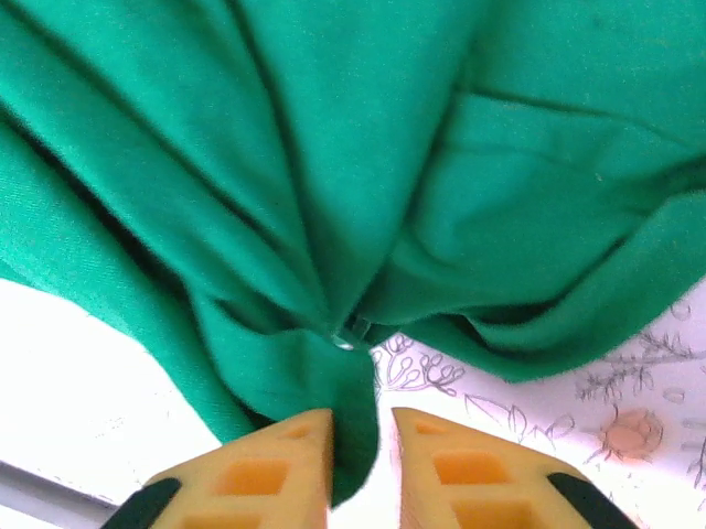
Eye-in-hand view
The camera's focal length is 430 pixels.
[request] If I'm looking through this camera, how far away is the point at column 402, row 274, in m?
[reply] 0.132
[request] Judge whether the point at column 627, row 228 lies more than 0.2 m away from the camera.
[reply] no
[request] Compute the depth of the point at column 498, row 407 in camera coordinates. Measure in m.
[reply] 0.157
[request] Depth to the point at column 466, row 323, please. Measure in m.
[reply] 0.144
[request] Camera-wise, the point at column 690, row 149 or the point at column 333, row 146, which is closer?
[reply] point at column 333, row 146
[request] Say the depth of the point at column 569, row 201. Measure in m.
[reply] 0.137
